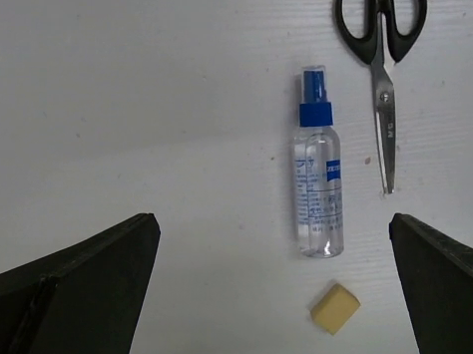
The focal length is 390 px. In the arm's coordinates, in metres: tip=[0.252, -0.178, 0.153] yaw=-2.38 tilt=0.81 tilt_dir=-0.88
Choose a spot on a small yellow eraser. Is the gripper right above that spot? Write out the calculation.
Small yellow eraser: pixel (338, 305)
Spot straight below the gripper: (266, 184)
Error right in the picture ≈ 0.054 m
Error up in the picture ≈ -0.093 m
Picture right, in the arm's axes = (cos(yaw), sin(yaw)) = (cos(-2.38), sin(-2.38)) = (-0.724, -0.690)
Picture up, in the arm's axes = (-sin(yaw), cos(yaw)) = (0.690, -0.724)
Move = error right × picture right + error up × picture up = 0.054 × (-0.724, -0.690) + (-0.093) × (0.690, -0.724) = (-0.103, 0.030) m
New position = tip + move = (0.252, -0.178) + (-0.103, 0.030) = (0.149, -0.148) m
Distance to move = √((-0.103)² + 0.030²) = 0.107 m
Lined up (within 0.02 m)? 0.107 ≥ 0.02, so no
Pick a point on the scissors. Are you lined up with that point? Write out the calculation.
Scissors: pixel (367, 46)
Spot straight below the gripper: (266, 184)
Error right in the picture ≈ 0.071 m
Error up in the picture ≈ 0.097 m
Picture right, in the arm's axes = (cos(yaw), sin(yaw)) = (cos(-2.38), sin(-2.38)) = (-0.724, -0.690)
Picture up, in the arm's axes = (-sin(yaw), cos(yaw)) = (0.690, -0.724)
Move = error right × picture right + error up × picture up = 0.071 × (-0.724, -0.690) + 0.097 × (0.690, -0.724) = (0.016, -0.119) m
New position = tip + move = (0.252, -0.178) + (0.016, -0.119) = (0.268, -0.297) m
Distance to move = √(0.016² + (-0.119)²) = 0.120 m
Lined up (within 0.02 m)? 0.120 ≥ 0.02, so no
